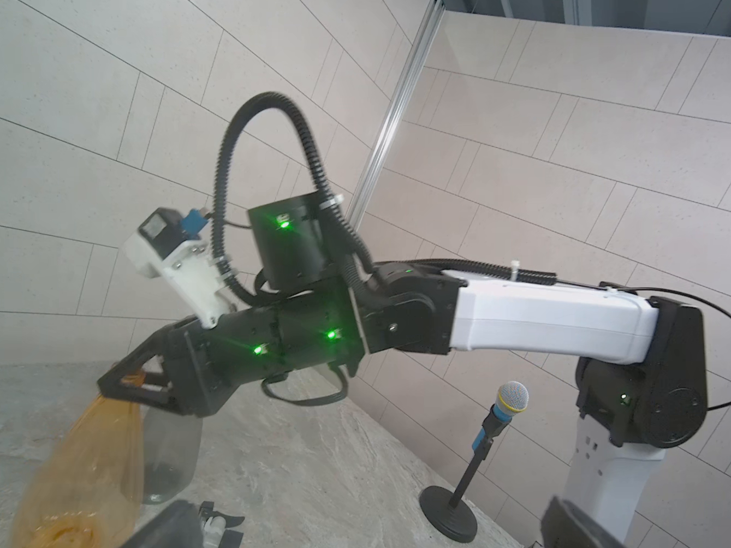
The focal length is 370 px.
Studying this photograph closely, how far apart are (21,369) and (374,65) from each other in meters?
0.85

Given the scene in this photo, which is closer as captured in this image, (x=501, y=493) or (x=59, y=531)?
(x=59, y=531)

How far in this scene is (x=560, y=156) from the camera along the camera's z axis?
0.76 m

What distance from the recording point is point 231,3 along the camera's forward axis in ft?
2.08

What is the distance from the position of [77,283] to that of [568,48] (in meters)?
1.01

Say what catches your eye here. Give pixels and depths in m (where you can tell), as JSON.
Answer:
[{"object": "smoky grey bottle", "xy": [168, 458]}, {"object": "black-and-white nozzle", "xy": [221, 532], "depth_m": 0.425}]

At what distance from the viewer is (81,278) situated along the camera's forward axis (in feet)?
2.03

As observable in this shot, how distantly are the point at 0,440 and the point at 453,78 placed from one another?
1.00 m

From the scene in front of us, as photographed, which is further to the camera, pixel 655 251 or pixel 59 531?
pixel 655 251

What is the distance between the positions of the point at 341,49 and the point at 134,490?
2.644ft

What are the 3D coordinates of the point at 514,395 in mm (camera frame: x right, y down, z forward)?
(243, 189, 580)

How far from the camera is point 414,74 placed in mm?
944

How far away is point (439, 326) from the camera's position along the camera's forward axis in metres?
0.29

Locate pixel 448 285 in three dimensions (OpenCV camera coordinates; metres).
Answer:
(0.065, 0.010, 0.286)

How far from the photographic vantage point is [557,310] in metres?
0.30

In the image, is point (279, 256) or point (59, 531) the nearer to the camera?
point (279, 256)

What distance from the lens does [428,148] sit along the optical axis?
914 millimetres

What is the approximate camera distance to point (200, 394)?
0.955 feet
